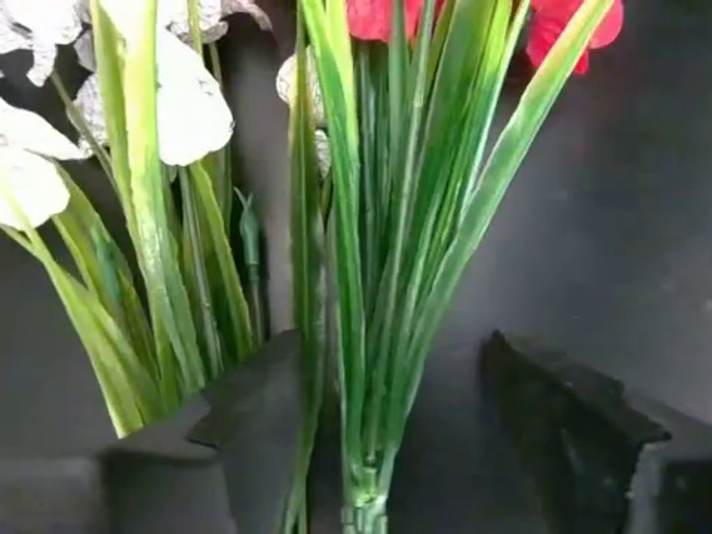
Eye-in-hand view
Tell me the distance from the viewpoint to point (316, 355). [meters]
~0.106 meters
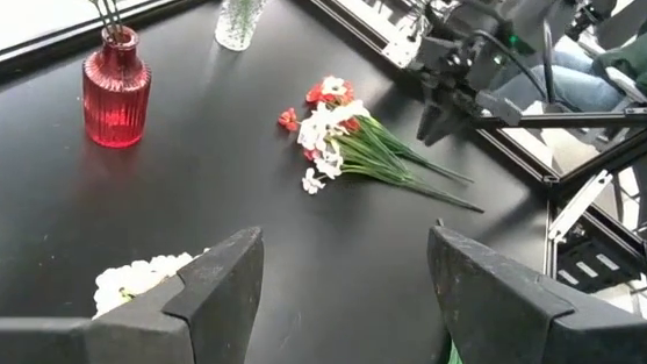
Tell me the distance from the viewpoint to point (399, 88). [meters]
~0.740 meters
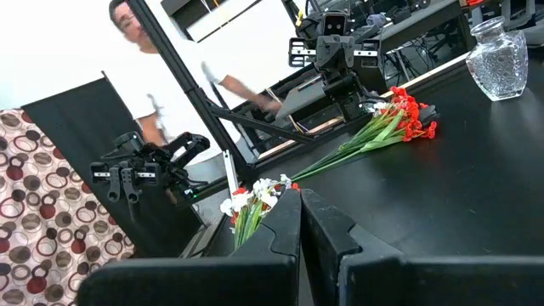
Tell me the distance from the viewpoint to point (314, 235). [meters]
~0.079 meters
